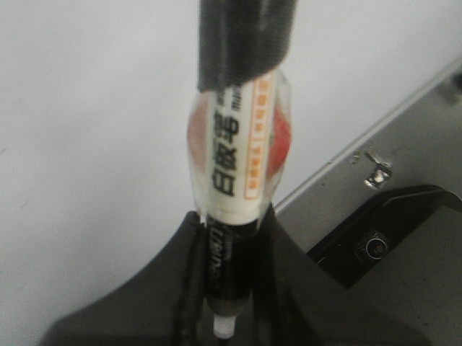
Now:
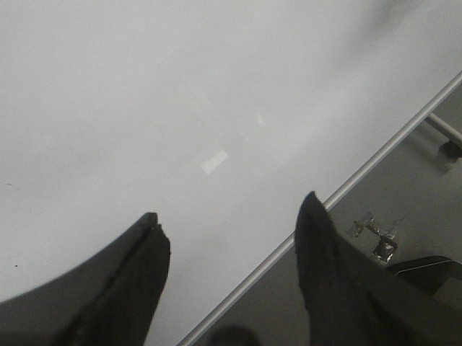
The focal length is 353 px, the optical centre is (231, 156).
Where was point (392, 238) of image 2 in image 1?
[388, 166]
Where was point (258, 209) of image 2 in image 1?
[296, 142]
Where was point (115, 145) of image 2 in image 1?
[149, 60]
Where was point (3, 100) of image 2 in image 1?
out of view
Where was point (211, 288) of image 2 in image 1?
hidden
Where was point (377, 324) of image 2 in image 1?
on the gripper
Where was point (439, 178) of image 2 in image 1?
[444, 108]
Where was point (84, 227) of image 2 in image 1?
[109, 158]
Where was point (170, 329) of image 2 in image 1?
hidden
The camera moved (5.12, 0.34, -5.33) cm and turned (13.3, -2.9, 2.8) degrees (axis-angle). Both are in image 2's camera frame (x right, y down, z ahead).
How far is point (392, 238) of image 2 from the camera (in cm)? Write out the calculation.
Match in image 1: (388, 166)
Lens distortion: small
With the camera's turn undone = (388, 166) rotated by (-13.3, 2.9, -2.8) degrees = (418, 243)
Shift in x = 418 - 392 = 26 px
Pixels from centre = 418 - 231 = 187 px
Depth = (focal length * move right - pixels from centre * move ahead) / shift = (353 * 5.12 - 187 * (-5.33)) / 26 = (1807.36 - (-996.71)) / 26 = 2804.07 / 26 = 107.8 cm
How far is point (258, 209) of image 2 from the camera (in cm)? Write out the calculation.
Match in image 1: (296, 142)
Lens distortion: small
With the camera's turn undone = (296, 142) rotated by (-13.3, 2.9, -2.8) degrees = (317, 221)
Shift in x = 317 - 258 = 59 px
Pixels from centre = 317 - 231 = 86 px
Depth = (focal length * move right - pixels from centre * move ahead) / shift = (353 * 5.12 - 86 * (-5.33)) / 59 = (1807.36 - (-458.38)) / 59 = 2265.74 / 59 = 38.4 cm
